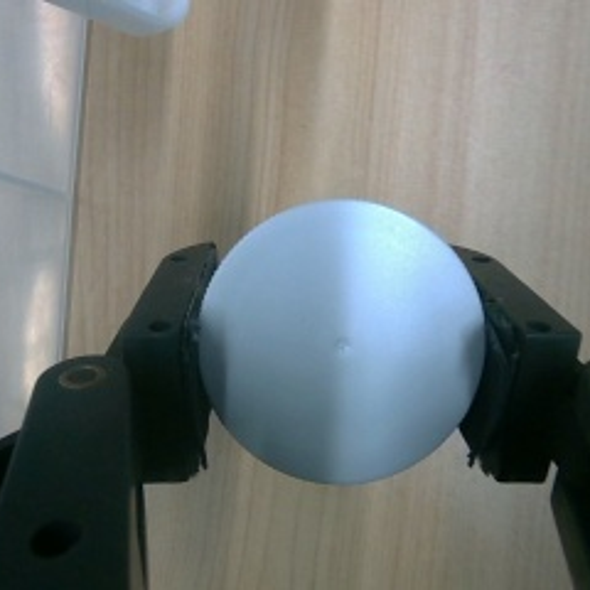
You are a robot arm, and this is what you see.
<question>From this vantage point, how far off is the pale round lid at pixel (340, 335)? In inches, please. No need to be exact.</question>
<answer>3 in</answer>
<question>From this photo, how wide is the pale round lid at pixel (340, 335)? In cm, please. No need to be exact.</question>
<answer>5 cm</answer>
